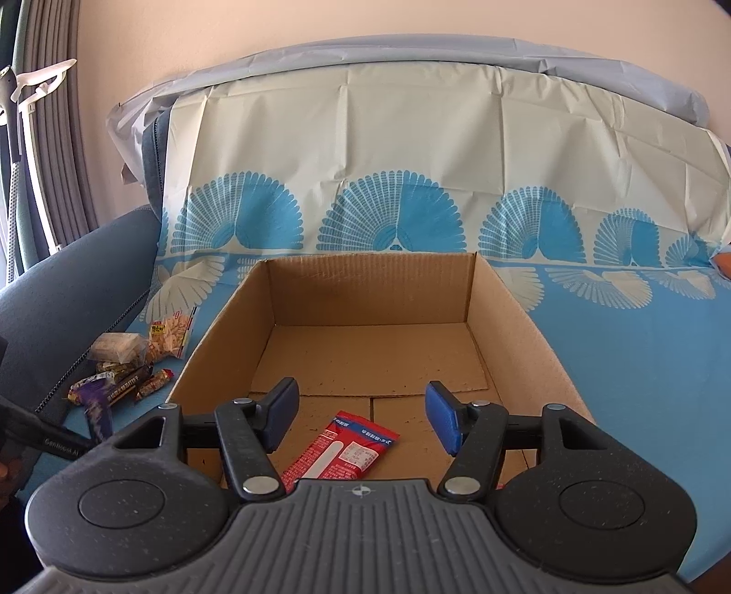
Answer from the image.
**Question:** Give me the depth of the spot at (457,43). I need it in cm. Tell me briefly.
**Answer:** 59.7 cm from the camera.

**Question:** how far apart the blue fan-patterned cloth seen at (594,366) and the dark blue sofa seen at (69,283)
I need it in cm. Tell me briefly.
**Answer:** approx 78.0 cm

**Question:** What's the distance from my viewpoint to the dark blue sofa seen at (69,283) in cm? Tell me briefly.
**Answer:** Around 38.1 cm.

